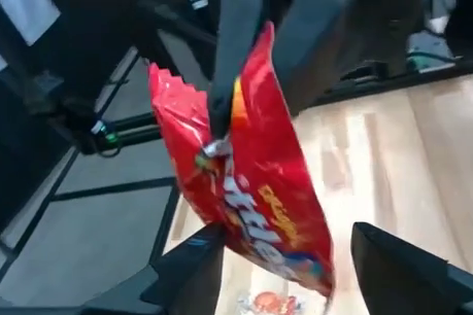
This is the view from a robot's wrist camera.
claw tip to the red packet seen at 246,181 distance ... 3 cm.
